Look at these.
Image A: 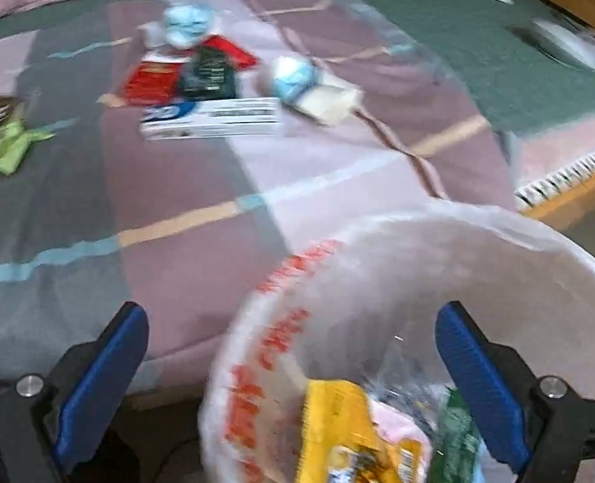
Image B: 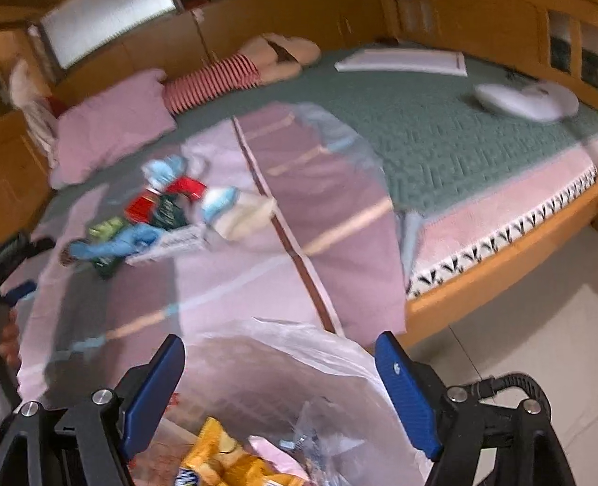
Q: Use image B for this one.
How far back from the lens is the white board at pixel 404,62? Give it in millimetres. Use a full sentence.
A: In camera coordinates, the white board at pixel 404,62 has a depth of 916 millimeters.
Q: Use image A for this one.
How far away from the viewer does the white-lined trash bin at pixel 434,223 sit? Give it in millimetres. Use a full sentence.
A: The picture puts the white-lined trash bin at pixel 434,223 at a depth of 259 millimeters.
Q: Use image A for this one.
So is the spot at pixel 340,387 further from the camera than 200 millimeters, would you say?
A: Yes.
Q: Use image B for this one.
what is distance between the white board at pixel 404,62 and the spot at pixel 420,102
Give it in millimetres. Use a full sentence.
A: From the white board at pixel 404,62 to the spot at pixel 420,102 it is 492 millimeters.
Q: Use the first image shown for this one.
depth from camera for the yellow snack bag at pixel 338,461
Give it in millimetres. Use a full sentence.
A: The camera is separated from the yellow snack bag at pixel 338,461 by 216 millimeters.
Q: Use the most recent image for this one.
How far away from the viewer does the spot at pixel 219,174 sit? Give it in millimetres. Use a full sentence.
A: The estimated depth of the spot at pixel 219,174 from the camera is 524 millimeters.
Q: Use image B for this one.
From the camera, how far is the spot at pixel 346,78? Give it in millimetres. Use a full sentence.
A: The distance from the camera to the spot at pixel 346,78 is 864 millimeters.
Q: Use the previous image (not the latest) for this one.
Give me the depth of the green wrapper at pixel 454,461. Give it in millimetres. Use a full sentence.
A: The distance from the camera to the green wrapper at pixel 454,461 is 254 millimeters.
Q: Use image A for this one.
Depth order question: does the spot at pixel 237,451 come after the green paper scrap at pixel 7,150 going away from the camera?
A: No.
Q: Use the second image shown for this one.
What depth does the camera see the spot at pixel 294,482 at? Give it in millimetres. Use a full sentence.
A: The spot at pixel 294,482 lies at roughly 208 millimeters from the camera.
